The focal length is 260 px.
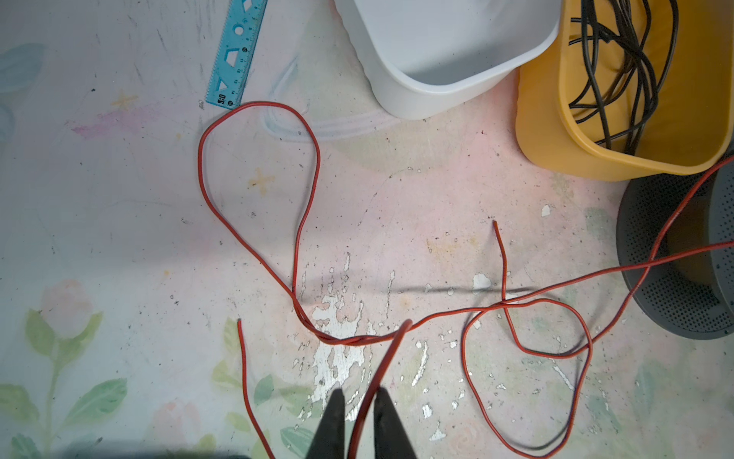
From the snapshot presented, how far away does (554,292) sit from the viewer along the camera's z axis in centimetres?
26.5

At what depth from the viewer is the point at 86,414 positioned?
220 millimetres

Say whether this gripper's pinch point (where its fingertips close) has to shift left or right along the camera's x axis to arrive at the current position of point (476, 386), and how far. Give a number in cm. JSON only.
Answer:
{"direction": "right", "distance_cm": 11.8}

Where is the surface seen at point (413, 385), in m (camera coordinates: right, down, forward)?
(0.054, 0.120, 0.247)

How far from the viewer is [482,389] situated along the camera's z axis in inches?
9.99

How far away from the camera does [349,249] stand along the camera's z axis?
0.25 meters

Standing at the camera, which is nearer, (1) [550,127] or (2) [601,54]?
(1) [550,127]

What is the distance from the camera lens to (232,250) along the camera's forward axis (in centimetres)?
23.6

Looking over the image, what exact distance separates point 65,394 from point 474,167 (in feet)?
1.37

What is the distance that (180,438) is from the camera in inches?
8.90

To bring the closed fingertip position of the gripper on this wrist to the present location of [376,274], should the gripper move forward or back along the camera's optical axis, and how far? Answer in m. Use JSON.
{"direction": "forward", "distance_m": 0.154}

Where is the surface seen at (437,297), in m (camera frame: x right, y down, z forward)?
(0.078, 0.043, 0.253)

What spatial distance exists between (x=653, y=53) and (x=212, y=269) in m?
0.48

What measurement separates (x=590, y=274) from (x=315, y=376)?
0.977 ft

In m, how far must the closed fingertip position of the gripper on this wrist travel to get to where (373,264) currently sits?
0.16

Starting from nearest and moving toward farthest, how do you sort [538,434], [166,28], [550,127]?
[550,127], [166,28], [538,434]

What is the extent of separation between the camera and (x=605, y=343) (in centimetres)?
26.9

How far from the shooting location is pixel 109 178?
0.23 metres

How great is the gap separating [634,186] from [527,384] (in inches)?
9.01

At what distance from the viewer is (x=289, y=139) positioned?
24.4cm

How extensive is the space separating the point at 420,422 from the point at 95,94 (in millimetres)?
409

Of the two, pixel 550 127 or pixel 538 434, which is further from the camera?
pixel 538 434

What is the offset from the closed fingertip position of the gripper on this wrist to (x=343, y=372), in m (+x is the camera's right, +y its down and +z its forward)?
(-0.012, 0.055, 0.147)

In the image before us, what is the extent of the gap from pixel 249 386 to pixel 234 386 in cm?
1.3

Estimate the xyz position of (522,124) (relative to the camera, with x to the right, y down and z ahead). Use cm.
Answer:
(15.4, -10.9, 23.9)

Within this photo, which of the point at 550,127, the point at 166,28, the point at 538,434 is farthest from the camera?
the point at 538,434

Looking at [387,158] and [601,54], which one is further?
[601,54]
